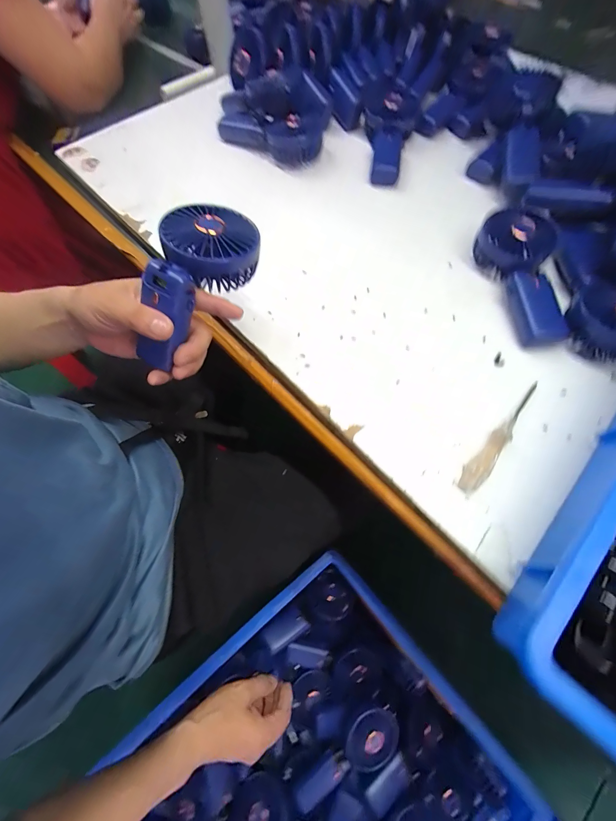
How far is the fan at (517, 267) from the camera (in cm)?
36.4
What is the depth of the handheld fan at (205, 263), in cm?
28.0
